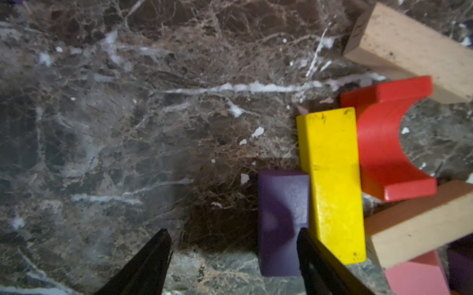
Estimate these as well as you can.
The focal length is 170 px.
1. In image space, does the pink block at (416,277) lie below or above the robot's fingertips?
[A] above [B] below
[B] below
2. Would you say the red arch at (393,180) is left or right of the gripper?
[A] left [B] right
[B] right
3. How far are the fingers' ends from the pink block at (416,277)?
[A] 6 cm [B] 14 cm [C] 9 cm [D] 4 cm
[B] 14 cm
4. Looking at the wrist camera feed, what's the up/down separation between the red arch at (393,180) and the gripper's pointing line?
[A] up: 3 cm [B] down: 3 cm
[A] up: 3 cm
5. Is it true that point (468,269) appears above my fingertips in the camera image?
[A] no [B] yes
[A] no
